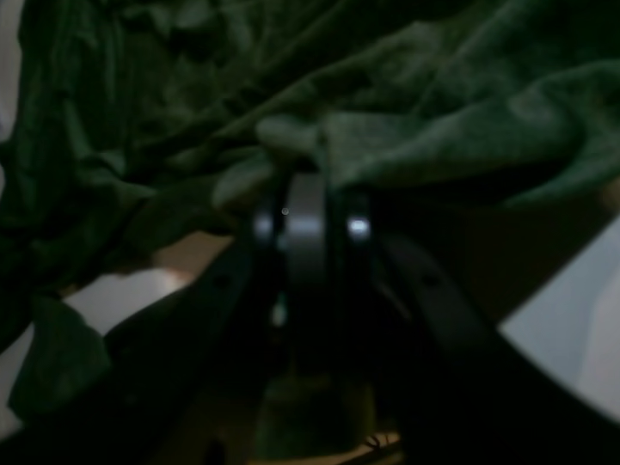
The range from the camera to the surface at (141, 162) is 30.2 centimetres.
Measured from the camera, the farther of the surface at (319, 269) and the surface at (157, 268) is the surface at (157, 268).
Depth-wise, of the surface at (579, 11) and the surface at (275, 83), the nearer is the surface at (579, 11).
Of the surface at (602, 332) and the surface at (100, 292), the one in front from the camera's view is the surface at (602, 332).
